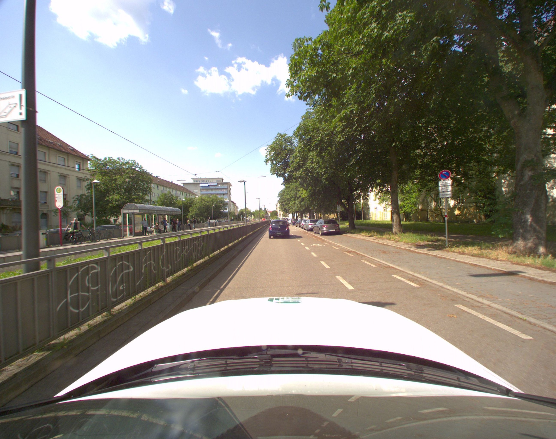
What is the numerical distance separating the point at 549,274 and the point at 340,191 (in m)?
19.3

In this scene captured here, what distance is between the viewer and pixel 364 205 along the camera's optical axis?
55798mm

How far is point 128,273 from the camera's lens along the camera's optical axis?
325cm

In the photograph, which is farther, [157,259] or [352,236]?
[352,236]

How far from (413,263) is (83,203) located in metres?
44.8

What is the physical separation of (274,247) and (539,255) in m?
9.47

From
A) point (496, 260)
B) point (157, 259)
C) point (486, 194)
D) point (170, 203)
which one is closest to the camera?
point (157, 259)

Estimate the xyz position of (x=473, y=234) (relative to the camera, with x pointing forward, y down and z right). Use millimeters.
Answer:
(12355, 955, 11377)

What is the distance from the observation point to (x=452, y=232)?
1419cm

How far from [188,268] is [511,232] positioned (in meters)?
10.4

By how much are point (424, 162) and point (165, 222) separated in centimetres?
2696

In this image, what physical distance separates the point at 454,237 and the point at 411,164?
20.0ft

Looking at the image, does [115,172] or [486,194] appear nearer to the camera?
[486,194]

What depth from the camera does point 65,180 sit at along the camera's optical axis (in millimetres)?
39418

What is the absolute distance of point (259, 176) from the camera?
3271cm

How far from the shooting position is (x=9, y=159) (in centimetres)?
3057

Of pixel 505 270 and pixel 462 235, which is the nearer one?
pixel 505 270

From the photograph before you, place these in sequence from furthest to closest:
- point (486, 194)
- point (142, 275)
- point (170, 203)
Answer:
point (170, 203) > point (486, 194) > point (142, 275)

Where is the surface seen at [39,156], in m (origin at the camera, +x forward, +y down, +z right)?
(2.18, -0.64, -2.53)

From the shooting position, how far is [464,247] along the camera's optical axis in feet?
27.7

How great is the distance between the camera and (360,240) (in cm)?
1330

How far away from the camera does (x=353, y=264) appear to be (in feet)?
22.8

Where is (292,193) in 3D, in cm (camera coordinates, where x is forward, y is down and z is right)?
(4375, -525, 230)
